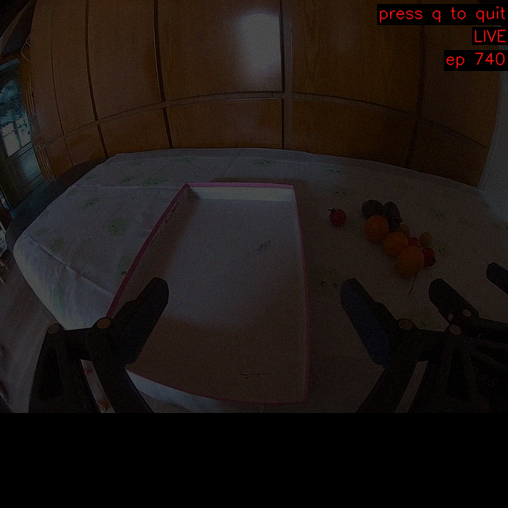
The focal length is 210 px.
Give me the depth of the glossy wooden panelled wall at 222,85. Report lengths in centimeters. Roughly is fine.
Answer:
about 50 cm
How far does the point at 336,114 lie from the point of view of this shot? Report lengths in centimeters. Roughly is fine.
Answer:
about 48 cm
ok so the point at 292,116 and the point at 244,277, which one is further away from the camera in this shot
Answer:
the point at 292,116
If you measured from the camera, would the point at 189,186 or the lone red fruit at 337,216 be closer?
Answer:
the lone red fruit at 337,216
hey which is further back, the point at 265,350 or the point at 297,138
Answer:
the point at 297,138
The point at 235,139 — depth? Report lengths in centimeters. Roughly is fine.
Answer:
about 59 cm
